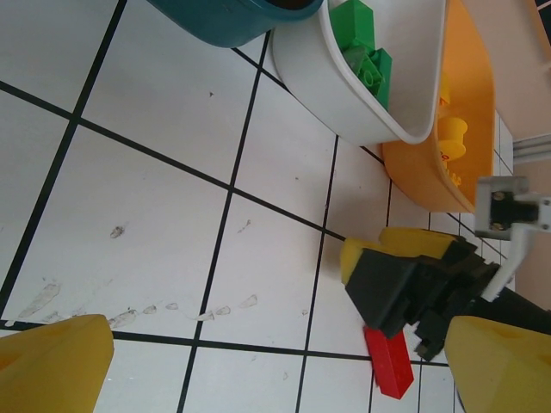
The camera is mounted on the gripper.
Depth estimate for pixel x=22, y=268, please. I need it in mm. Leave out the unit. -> 151
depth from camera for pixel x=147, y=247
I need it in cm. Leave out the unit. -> 19.0
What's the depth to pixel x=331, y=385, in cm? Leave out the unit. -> 28.2
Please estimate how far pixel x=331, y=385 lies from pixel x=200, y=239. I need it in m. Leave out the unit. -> 0.173
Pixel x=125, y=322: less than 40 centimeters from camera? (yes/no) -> Yes
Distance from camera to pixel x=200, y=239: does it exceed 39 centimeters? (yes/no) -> No
